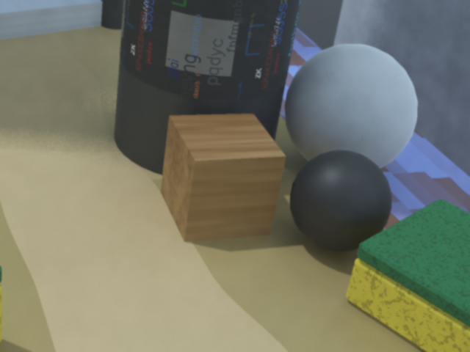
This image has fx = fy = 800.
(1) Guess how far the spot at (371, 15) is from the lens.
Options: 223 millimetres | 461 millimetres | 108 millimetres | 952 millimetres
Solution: 952 millimetres
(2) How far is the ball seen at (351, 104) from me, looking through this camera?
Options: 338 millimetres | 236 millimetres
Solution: 338 millimetres
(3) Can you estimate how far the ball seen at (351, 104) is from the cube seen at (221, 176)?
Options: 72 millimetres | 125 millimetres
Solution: 72 millimetres
